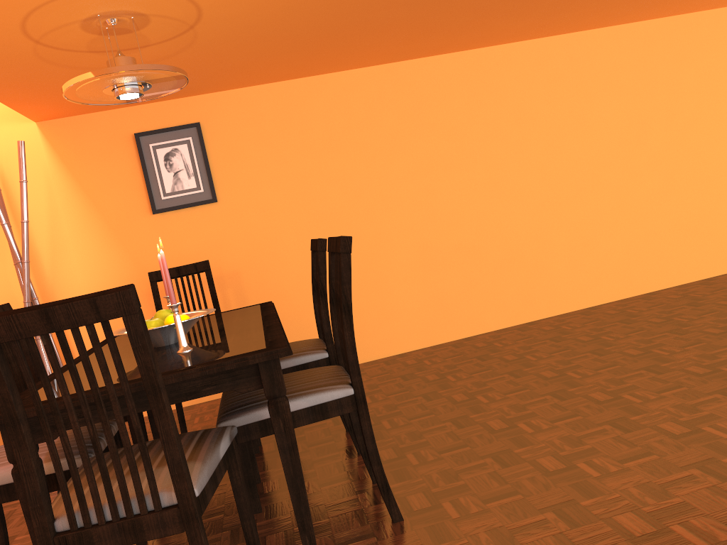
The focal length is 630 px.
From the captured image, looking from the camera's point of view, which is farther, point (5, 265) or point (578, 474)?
point (5, 265)

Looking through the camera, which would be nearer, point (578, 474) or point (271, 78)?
point (578, 474)

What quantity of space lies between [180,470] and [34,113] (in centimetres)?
273

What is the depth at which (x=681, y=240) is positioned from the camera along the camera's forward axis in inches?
162

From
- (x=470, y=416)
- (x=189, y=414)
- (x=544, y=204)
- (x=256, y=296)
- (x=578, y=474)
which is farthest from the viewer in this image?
(x=544, y=204)

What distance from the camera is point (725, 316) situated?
3.14 m

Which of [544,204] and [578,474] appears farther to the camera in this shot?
[544,204]

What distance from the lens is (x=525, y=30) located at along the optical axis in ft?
11.9

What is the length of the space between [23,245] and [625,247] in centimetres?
350

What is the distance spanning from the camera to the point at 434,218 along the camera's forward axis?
150 inches

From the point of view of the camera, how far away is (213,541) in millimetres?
1844

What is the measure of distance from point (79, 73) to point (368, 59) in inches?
60.7

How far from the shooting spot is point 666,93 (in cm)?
406

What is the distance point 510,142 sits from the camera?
12.7ft

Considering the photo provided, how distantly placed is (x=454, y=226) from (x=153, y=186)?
1.77m

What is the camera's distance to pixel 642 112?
4034 millimetres

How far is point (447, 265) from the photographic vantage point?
3.85 metres

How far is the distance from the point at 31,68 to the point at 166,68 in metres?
0.81

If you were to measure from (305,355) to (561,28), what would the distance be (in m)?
2.70

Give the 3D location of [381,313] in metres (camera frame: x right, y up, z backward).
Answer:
(0.11, -0.25, -3.79)

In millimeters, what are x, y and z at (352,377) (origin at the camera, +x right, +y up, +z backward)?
(-30, -284, -1705)

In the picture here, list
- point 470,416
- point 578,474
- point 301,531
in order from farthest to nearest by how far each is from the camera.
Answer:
point 470,416
point 578,474
point 301,531

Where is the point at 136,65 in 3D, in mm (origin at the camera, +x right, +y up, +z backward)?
(-751, 685, -2083)
